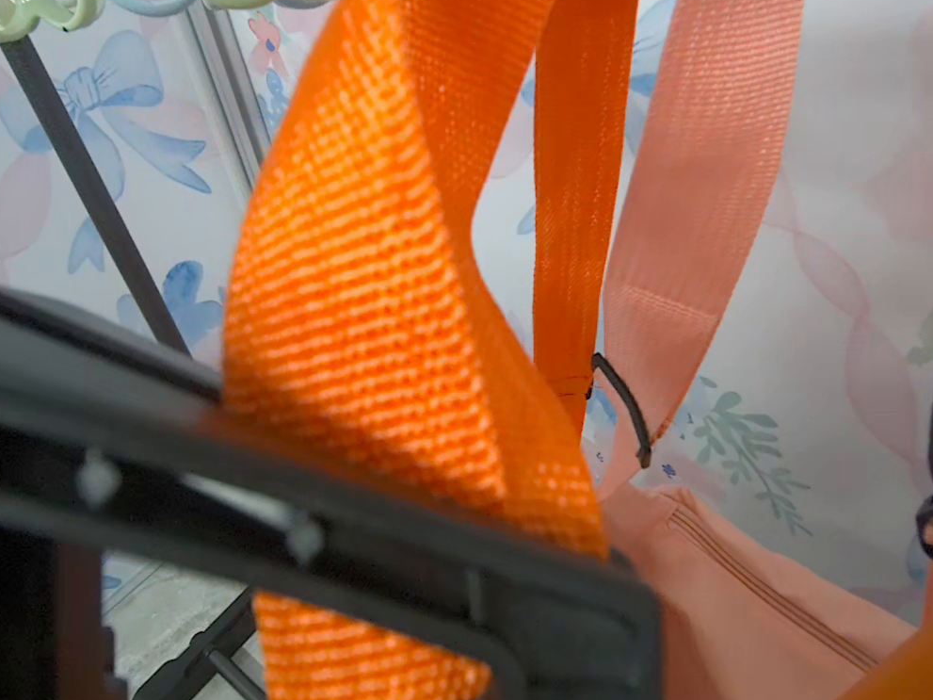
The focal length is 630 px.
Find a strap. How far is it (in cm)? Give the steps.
Pixel: (709, 156)
Opposite edges: (652, 101), (785, 136)
Apparent span = √((785 - 652)² + (136 - 101)²) = 138 px
True span ≈ 3.2 cm
Distance from the camera = focal length · true span / apparent span = 630 · 3.2 / 138 = 14.6 cm
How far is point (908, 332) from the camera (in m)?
0.369
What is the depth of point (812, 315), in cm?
40.1
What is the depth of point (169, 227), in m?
0.633
